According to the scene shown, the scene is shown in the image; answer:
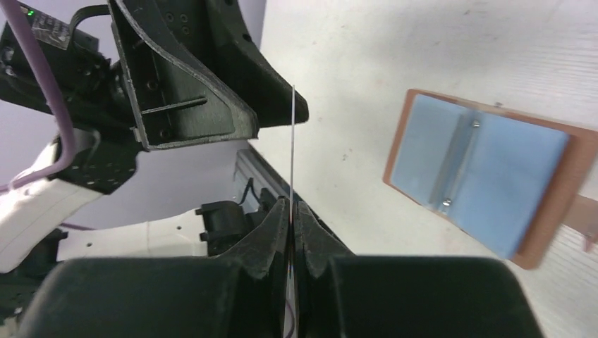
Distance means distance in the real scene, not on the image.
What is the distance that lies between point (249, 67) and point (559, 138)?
0.202 m

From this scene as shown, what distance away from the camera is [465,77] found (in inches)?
10.29

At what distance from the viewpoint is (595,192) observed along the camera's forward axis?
18.9 centimetres

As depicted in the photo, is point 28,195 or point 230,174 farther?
point 230,174

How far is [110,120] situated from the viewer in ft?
0.882

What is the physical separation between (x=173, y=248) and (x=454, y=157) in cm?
40.2

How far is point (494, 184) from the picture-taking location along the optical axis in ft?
0.755

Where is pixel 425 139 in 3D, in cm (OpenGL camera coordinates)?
(12.1, 2.8, -28.7)

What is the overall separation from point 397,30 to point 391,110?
8.5 cm

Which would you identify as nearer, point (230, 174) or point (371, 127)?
point (371, 127)

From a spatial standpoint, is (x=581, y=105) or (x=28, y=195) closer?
(x=581, y=105)

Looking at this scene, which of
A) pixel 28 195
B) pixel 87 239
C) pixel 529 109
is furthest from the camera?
pixel 87 239

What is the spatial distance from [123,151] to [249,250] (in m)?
0.254

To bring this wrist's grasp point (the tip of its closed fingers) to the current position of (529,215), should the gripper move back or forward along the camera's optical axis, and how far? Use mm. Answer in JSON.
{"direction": "forward", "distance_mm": 55}

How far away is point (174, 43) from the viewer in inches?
6.54

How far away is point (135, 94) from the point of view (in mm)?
181

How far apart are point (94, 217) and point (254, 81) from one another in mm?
694

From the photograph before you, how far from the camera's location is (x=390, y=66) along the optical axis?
33.7 centimetres

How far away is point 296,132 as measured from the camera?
531 millimetres

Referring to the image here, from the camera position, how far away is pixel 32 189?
0.302 m

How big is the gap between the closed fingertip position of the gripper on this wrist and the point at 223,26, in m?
0.133

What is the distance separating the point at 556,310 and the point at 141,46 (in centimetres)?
32.3

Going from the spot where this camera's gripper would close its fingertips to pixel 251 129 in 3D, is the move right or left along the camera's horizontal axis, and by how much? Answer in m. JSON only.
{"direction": "left", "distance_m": 0.019}

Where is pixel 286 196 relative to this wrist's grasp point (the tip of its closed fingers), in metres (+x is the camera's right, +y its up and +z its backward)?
(-0.015, -0.034, -0.418)

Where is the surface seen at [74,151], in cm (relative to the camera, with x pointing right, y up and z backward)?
(-19.6, 1.5, -26.7)

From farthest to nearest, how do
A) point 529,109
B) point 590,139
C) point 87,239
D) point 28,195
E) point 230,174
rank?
point 230,174
point 87,239
point 28,195
point 529,109
point 590,139

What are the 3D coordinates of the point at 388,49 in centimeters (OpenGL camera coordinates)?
(10.2, 13.2, -33.8)
